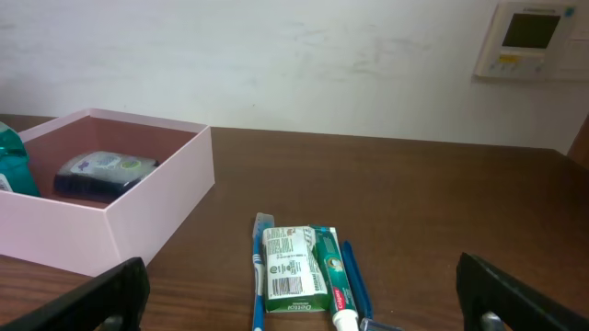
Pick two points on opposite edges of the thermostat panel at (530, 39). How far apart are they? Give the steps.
Actual span ≈ 14.2 cm
Edges: (487, 37), (565, 42)
Span in the image = √((565 - 487)² + (42 - 37)²) = 78 px
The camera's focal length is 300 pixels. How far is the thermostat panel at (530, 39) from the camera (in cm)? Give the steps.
Depth = focal length × actual span / span in the image = 300 × 14.2 / 78 = 54.6 cm
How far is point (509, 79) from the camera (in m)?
0.567
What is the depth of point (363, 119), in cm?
61.4
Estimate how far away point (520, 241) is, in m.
0.369
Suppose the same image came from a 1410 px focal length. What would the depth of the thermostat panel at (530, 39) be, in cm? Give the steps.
Depth = focal length × actual span / span in the image = 1410 × 14.2 / 78 = 256.7 cm
